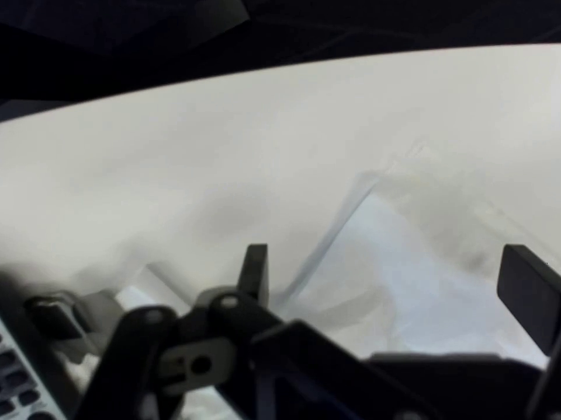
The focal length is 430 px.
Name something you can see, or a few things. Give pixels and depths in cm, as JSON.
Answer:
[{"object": "towel", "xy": [439, 291], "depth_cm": 18.6}]

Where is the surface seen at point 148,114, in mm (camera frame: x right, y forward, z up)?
(-50, 164, 36)

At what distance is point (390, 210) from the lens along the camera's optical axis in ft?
0.581

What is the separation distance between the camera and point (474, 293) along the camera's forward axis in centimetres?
18.7

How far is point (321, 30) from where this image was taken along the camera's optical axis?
2.762 feet

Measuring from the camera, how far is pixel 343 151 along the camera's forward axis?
0.559 feet

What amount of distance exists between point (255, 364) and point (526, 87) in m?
0.152

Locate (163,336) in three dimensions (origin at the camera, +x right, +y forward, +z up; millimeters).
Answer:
(-27, 101, -30)

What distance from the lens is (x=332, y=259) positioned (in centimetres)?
18.1

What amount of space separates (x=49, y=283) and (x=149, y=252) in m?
0.042

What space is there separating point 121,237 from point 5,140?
0.178ft

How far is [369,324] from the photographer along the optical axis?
0.189 metres

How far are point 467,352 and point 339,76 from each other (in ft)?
0.449

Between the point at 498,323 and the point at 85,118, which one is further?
the point at 498,323

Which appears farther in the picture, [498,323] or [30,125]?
[498,323]

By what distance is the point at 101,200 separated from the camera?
0.562 feet

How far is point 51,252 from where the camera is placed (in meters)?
0.176
